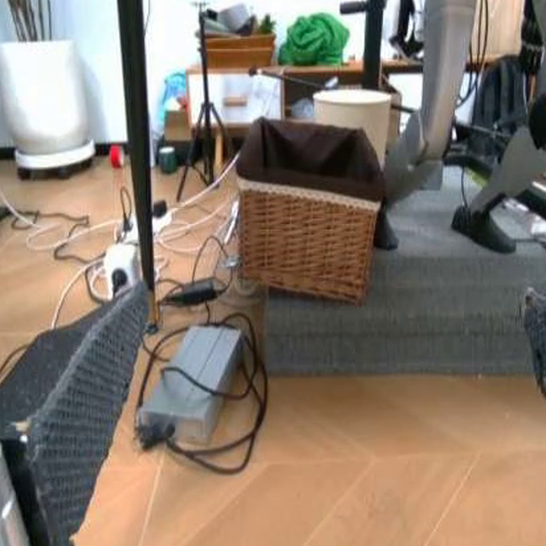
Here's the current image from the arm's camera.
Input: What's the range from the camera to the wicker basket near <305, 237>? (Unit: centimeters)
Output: About 91.5 cm
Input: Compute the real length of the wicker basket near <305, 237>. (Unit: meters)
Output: About 0.285 m
